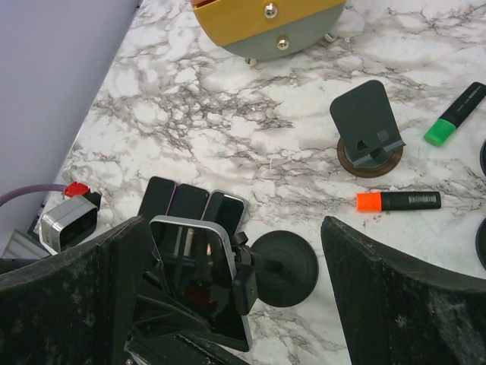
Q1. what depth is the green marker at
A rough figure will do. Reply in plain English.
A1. The estimated depth of the green marker from the camera is 41 centimetres.

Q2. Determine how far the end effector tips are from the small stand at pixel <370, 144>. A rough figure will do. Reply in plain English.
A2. The straight-line distance between the gripper tips and the small stand at pixel <370, 144> is 31 centimetres.

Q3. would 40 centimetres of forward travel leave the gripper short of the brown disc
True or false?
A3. False.

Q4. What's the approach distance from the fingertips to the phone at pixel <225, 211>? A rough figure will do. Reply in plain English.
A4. Along where the gripper points, the separation between its tips and the phone at pixel <225, 211> is 21 centimetres.

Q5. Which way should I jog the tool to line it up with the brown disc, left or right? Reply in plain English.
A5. The lateral correction needed for the brown disc is to the right.

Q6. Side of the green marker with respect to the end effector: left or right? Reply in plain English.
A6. To grasp the green marker, the jaws have to slide right.

